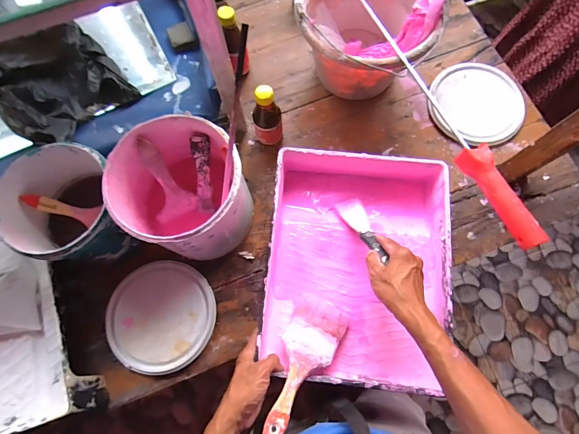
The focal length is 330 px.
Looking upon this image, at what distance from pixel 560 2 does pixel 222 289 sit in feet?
3.862

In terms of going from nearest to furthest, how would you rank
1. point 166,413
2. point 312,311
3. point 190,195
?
1. point 312,311
2. point 190,195
3. point 166,413

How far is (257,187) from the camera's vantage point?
643 mm

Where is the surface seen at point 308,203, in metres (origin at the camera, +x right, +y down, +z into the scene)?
(0.035, -0.024, 0.605)

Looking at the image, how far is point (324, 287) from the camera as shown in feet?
1.766

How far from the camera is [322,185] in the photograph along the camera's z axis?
2.011 ft

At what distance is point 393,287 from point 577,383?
1335 millimetres

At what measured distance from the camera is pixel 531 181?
24.51 inches

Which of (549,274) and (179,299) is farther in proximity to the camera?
(549,274)

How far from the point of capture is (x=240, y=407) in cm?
40.4

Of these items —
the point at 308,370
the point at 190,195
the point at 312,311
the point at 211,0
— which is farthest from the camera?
the point at 190,195

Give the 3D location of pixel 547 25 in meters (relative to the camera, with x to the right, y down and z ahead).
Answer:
(0.744, -0.553, 0.962)

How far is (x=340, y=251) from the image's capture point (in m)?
0.558

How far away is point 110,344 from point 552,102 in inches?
51.24

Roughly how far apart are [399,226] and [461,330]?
915 mm

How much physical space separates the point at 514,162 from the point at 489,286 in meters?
0.910

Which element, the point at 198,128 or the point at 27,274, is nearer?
the point at 198,128

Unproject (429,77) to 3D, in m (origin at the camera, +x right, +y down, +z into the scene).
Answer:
(0.286, -0.285, 0.679)

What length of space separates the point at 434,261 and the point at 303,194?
0.814 ft

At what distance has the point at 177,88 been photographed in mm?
647

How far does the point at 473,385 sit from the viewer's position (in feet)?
1.106

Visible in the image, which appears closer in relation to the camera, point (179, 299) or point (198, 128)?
point (198, 128)

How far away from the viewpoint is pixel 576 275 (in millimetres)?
1317
